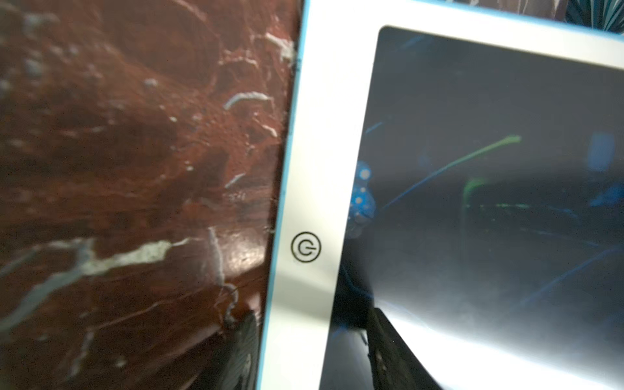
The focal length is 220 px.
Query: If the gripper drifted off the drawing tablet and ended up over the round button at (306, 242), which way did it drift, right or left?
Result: Left.
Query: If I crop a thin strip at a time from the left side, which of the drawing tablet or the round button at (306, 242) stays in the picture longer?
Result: The drawing tablet.
